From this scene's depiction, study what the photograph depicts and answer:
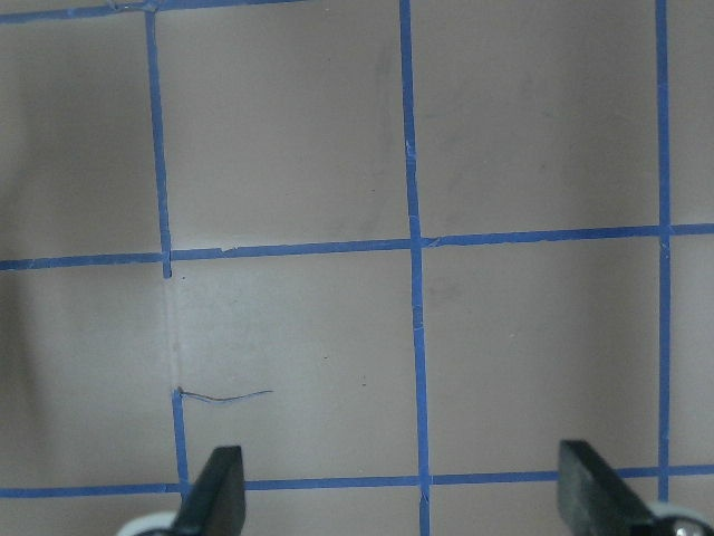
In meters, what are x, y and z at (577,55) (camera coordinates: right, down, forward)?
(0.202, -0.198, 0.476)

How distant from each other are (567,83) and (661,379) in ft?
0.981

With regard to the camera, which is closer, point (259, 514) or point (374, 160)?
point (374, 160)

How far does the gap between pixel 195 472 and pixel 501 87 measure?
1.584 ft

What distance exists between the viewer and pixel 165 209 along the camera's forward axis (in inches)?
19.83

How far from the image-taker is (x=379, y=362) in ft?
1.683

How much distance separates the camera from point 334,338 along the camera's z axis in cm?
51.2

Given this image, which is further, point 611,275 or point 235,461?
point 611,275

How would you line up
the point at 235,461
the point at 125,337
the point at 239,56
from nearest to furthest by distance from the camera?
the point at 235,461, the point at 239,56, the point at 125,337

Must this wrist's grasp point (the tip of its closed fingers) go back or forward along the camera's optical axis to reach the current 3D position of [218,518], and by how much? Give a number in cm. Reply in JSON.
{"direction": "back", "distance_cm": 4.1}

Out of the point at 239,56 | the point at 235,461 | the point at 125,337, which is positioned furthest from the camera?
the point at 125,337

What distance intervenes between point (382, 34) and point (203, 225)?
0.809 ft

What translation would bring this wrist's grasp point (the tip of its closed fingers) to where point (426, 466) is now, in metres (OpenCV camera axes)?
(0.057, 0.140, 0.362)

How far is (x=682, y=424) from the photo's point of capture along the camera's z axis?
0.509 meters

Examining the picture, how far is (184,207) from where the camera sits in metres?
0.503

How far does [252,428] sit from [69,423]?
0.617ft

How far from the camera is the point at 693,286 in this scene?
0.495 m

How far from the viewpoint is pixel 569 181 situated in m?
0.489

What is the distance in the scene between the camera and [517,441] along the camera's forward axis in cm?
51.7

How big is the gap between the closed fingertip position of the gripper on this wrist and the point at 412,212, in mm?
357

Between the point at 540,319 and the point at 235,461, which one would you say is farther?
the point at 540,319

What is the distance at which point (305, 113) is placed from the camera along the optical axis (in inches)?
19.27

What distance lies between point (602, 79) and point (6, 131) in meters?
0.570

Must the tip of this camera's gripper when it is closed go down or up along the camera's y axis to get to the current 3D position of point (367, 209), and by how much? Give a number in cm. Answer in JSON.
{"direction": "up", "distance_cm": 11.6}

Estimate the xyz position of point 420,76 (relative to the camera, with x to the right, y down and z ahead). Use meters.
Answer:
(0.057, -0.180, 0.483)

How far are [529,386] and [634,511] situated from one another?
16.54 inches

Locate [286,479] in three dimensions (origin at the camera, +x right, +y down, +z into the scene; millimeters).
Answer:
(-74, 214, 528)
